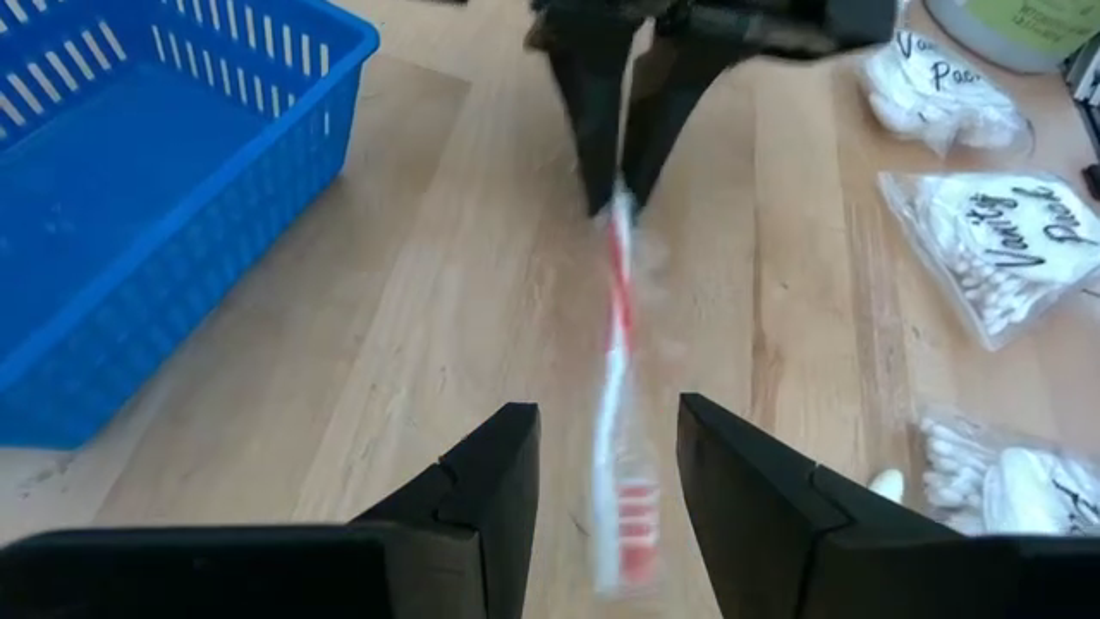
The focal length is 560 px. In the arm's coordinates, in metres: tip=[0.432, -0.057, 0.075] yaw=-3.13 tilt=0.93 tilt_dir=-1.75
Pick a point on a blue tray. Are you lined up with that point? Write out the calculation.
Blue tray: at (177, 102)
Spot straight below the gripper: (527, 500)
Gap right in the picture ≈ -0.139 m
Gap up in the picture ≈ 0.136 m
Picture right, in the arm's axes = (cos(yaw), sin(yaw)) = (cos(-3.13), sin(-3.13)) = (-1.000, -0.012)
Picture up, in the arm's axes = (-sin(yaw), cos(yaw)) = (0.012, -1.000)
Move = gap right × picture right + gap up × picture up = -0.139 × (-1.000, -0.012) + 0.136 × (0.012, -1.000) = (0.141, -0.134) m
Target = tip + move = (0.432, -0.057) + (0.141, -0.134) = (0.573, -0.191) m
Distance to move = √(0.141² + (-0.134)²) = 0.195 m
Lined up (within 0.02 m)? 0.195 ≥ 0.02, so no
